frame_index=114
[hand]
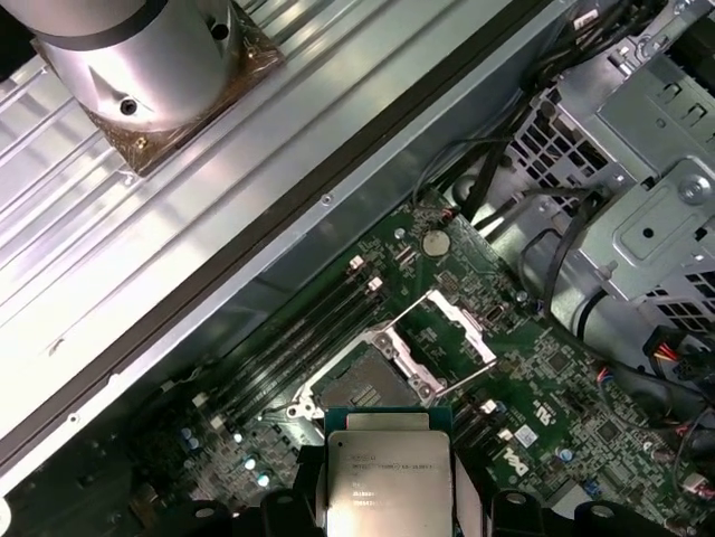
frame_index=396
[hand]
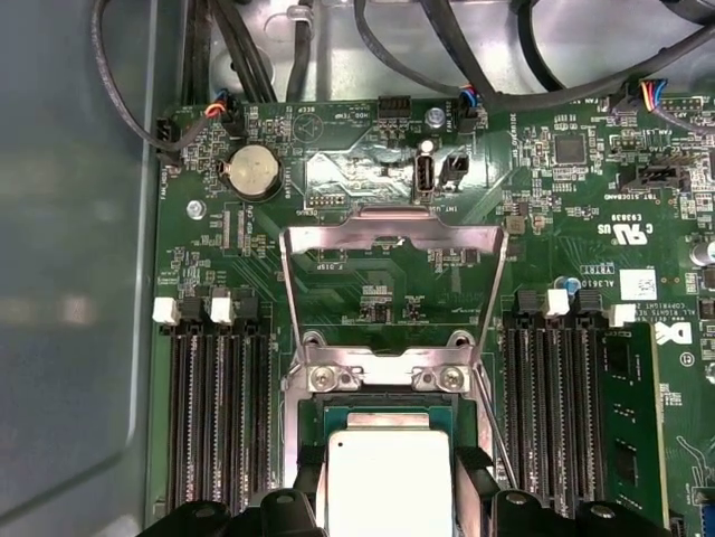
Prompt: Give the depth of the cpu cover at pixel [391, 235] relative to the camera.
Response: 169 millimetres

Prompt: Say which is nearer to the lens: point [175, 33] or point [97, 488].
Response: Point [97, 488]

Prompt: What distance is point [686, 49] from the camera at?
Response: 158 millimetres

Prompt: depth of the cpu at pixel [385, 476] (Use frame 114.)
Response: 144 millimetres

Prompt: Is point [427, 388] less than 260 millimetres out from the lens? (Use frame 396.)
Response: Yes

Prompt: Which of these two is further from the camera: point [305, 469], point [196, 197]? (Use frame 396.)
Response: Point [196, 197]

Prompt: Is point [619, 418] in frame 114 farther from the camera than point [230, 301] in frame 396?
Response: Yes

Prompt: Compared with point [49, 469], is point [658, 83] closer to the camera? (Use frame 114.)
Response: No

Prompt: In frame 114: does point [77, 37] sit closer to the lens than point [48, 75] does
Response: Yes

